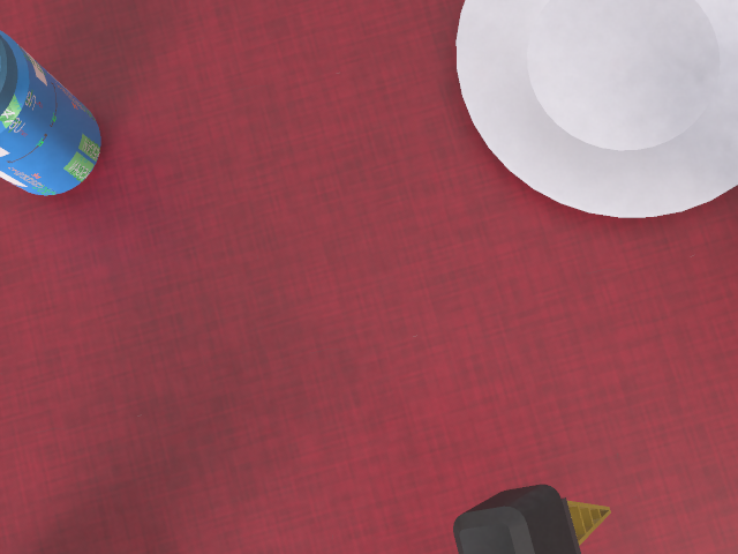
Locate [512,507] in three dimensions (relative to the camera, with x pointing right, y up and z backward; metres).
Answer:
(0.048, -0.077, -0.301)

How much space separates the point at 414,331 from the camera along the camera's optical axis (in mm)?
506

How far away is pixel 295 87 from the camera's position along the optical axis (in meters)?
0.53

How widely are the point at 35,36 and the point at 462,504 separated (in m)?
0.37

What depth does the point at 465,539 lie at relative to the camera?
11.99 inches

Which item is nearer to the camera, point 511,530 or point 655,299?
point 511,530

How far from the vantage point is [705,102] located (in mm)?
513

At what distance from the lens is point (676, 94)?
20.26 inches

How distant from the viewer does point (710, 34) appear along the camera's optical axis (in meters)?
0.52

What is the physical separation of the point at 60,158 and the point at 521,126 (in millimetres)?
254

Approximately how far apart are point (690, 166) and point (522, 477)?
0.20 meters

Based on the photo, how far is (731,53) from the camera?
51.4 cm

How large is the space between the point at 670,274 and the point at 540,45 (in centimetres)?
15.1

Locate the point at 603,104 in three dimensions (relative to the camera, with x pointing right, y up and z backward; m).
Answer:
(0.134, 0.099, -0.516)

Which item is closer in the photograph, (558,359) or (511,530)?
(511,530)

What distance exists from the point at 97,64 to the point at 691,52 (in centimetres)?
34.9

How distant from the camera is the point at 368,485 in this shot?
49.5 cm

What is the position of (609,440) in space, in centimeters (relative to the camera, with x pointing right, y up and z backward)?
(13.1, -8.9, -49.2)

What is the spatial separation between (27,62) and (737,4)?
1.268ft

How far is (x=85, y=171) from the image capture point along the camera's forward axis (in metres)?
0.52
